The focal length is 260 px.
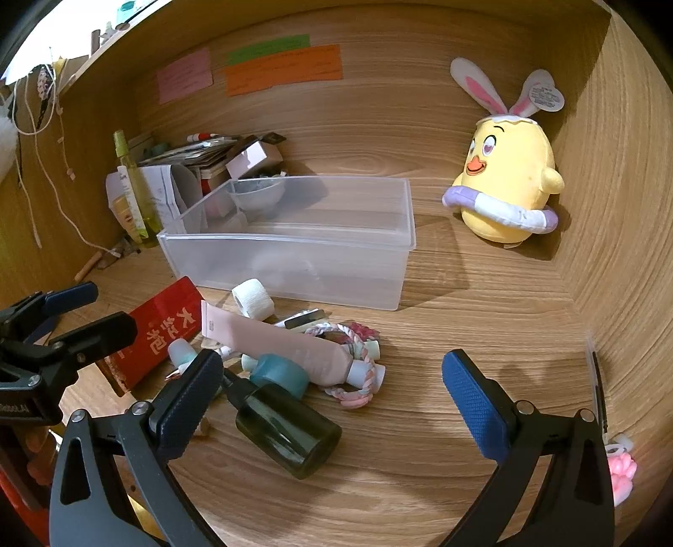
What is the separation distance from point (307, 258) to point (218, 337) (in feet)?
0.31

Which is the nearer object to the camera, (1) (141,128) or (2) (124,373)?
(2) (124,373)

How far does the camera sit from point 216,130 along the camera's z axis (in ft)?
1.31

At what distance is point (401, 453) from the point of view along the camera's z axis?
0.443ft

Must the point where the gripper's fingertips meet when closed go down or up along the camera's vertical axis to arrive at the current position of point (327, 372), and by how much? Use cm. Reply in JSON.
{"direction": "down", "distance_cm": 2.6}

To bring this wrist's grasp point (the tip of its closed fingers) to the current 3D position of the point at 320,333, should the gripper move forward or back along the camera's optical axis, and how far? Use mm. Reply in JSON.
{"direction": "forward", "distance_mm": 63}

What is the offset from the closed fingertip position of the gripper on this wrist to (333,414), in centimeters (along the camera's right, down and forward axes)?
(0.0, 5.7, 3.3)

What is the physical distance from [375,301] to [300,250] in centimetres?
8.0

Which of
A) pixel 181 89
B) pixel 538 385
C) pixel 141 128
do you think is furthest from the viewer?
pixel 141 128

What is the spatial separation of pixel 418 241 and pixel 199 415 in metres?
0.31

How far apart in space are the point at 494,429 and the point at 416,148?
407 millimetres

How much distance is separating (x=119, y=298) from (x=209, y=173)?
235 mm

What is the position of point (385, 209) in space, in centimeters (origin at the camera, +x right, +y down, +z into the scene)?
(7.0, -9.1, 32.7)

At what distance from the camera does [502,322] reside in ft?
0.67

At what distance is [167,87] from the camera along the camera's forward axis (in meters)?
0.34

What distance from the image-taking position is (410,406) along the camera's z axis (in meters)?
0.16

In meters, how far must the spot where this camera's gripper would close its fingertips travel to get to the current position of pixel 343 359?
0.04

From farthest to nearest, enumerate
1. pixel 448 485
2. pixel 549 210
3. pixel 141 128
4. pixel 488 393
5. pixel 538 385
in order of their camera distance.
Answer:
1. pixel 141 128
2. pixel 549 210
3. pixel 538 385
4. pixel 448 485
5. pixel 488 393

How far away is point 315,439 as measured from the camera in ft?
0.37

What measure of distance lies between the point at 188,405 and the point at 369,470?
0.12m

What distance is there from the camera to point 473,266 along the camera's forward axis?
0.27 m

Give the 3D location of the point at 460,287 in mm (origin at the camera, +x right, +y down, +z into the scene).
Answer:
(134, 9, 248)

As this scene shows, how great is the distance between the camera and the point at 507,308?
21.7cm

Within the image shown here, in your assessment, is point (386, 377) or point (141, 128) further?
point (141, 128)

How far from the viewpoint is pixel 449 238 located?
32.1cm

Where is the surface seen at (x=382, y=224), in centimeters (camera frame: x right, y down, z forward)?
(6.8, -7.4, 34.0)

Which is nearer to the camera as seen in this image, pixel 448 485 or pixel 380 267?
pixel 448 485
